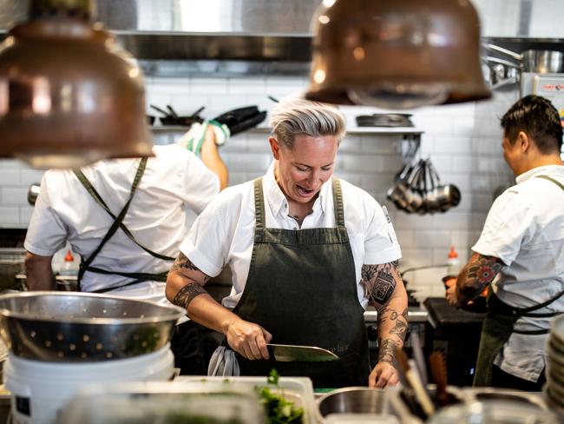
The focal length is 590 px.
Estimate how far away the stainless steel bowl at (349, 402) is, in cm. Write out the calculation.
Endpoints: (317, 407), (389, 403)
True span ≈ 18.9 cm
Span in pixels = √((389 - 317)² + (407 - 403)²) = 72 px
Distance from the camera = focal length · true span / span in pixels = 590 · 18.9 / 72 = 154.9 cm
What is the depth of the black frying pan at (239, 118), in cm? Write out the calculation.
Endpoints: (213, 120), (267, 113)
True span ≈ 40.2 cm
Span in pixels = √((267 - 213)² + (120 - 113)²) = 54 px
Distance from the camera = focal length · true span / span in pixels = 590 · 40.2 / 54 = 439.2 cm
